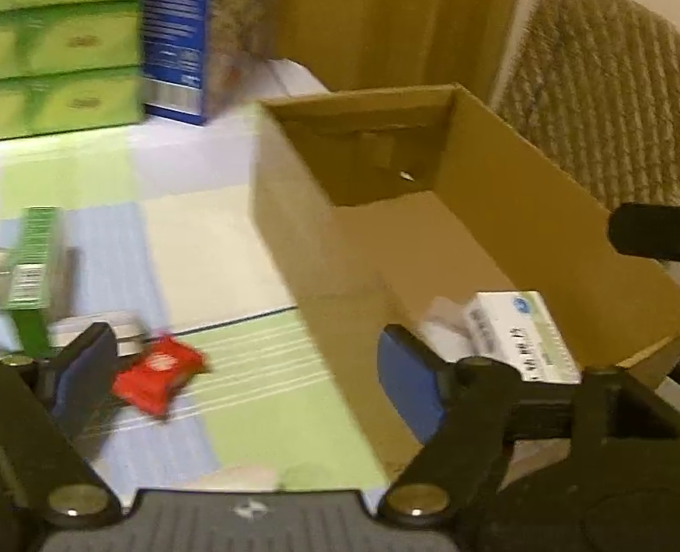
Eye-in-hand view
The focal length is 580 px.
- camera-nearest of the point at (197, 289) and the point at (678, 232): the point at (678, 232)
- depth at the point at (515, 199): 51 cm
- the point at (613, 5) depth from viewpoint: 75 cm
